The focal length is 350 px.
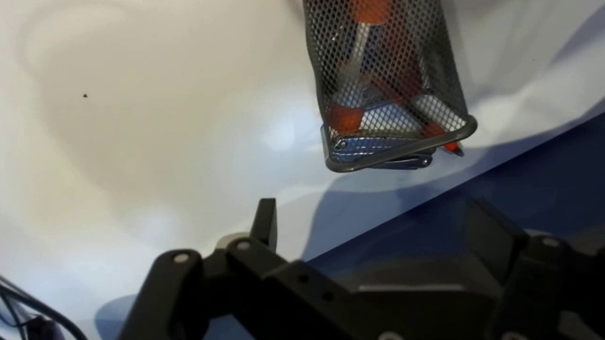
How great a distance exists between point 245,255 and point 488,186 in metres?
0.316

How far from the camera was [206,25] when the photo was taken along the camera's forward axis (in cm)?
25.9

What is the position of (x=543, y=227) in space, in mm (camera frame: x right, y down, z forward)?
(195, 47, 281)

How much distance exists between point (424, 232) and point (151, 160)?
27.7 centimetres

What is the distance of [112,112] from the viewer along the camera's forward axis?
0.965ft

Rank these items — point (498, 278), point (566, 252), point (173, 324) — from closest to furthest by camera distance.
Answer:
1. point (173, 324)
2. point (566, 252)
3. point (498, 278)

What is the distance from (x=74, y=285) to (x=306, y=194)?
12.06 inches

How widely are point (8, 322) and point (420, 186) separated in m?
0.520

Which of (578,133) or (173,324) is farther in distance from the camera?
(578,133)

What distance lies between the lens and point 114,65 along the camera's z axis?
0.891 feet

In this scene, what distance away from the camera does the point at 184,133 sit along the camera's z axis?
0.311m

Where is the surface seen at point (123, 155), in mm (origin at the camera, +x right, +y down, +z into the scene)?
(-164, -13, 321)

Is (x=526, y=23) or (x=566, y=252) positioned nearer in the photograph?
(x=566, y=252)

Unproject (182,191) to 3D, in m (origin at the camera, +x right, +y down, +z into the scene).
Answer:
(-0.120, 0.022, 0.350)

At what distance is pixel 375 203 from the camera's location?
0.382m

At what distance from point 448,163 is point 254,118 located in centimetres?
20.2

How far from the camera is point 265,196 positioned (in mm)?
363

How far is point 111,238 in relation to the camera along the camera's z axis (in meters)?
0.382

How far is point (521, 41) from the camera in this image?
28.4 cm

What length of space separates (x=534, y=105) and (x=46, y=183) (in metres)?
0.464

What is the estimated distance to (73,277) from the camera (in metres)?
0.413

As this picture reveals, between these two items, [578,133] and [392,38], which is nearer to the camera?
[392,38]

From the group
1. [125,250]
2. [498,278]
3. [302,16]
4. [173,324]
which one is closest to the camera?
[173,324]
